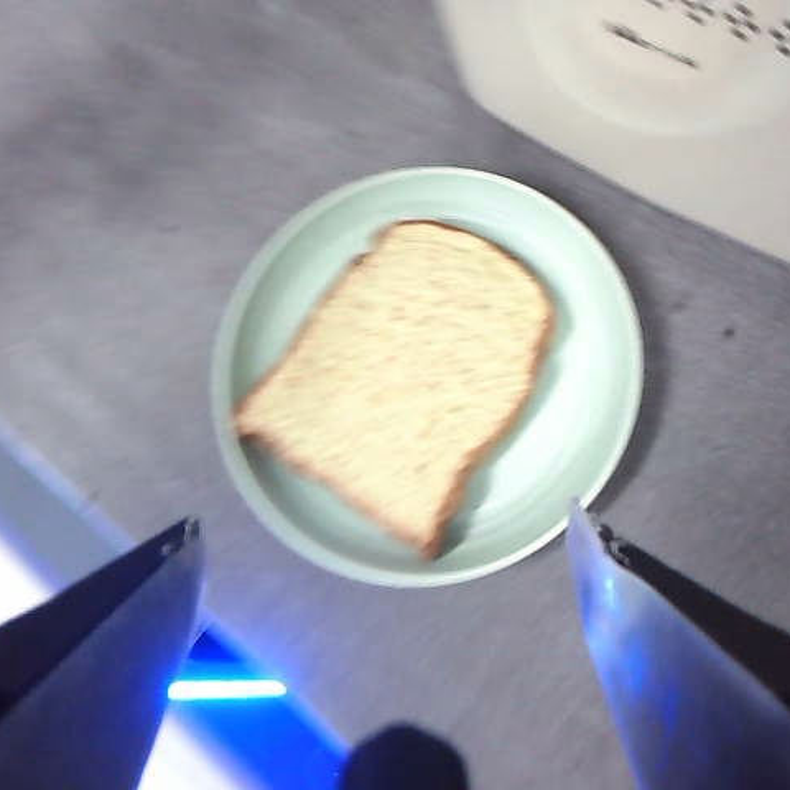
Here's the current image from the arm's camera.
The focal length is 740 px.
Q: The plate at (x=591, y=371) lands on which side, left or right, if the image is flipped top-to-bottom?
A: right
Q: Moving sideways, through which edge could the plate at (x=591, y=371) leave the frame after the shorter trip: right or left?
A: right
